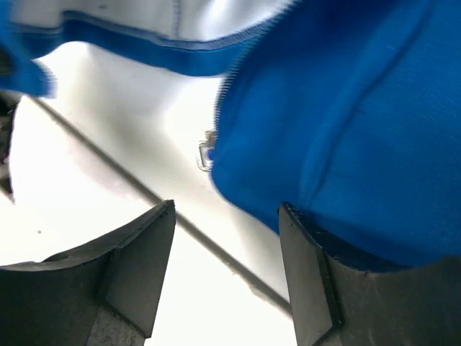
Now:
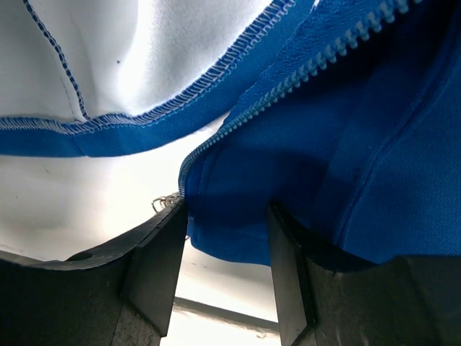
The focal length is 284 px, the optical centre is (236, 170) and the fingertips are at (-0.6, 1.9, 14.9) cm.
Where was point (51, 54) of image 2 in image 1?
out of view
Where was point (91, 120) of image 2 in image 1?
[178, 40]
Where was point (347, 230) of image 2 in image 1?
[326, 180]
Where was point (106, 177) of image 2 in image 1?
[178, 93]
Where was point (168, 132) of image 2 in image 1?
[224, 63]
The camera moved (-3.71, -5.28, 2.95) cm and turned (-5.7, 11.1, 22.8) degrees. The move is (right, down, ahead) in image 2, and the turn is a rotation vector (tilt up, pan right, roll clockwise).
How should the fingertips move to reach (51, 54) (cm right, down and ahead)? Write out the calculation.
In image 1: out of view, so can't triangulate
Depth ≈ 13.5 cm
Right of the camera ≈ -9.0 cm
Down from the camera ≈ -5.6 cm
Offset = (right, down, depth) - fingertips = (-9.0, -5.6, 13.5) - (-0.6, 1.9, 14.9) = (-8.4, -7.5, -1.4) cm
Between the fingers? no
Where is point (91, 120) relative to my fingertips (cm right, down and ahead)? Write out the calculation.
In image 1: (178, 40)
Lens distortion: small
With the camera's turn undone = (178, 40) rotated by (5.7, -11.1, -22.8) degrees = (55, 42)
Shift in y = 42 - 120 = -78 px
Pixels from centre = 42 - 170 = -128 px
Depth = (focal length · move down - pixels from centre · move ahead) / shift = (284 · (-5.28) - (-128) · 2.95) / (-78) = (-1499.52 - (-377.6)) / (-78) = -1121.92 / (-78) = 14.4 cm
Right of the camera ≈ -7.5 cm
Down from the camera ≈ -2.6 cm
Offset = (right, down, depth) - fingertips = (-7.5, -2.6, 14.4) - (-0.6, 1.9, 14.9) = (-6.9, -4.5, -0.5) cm
Between the fingers? no
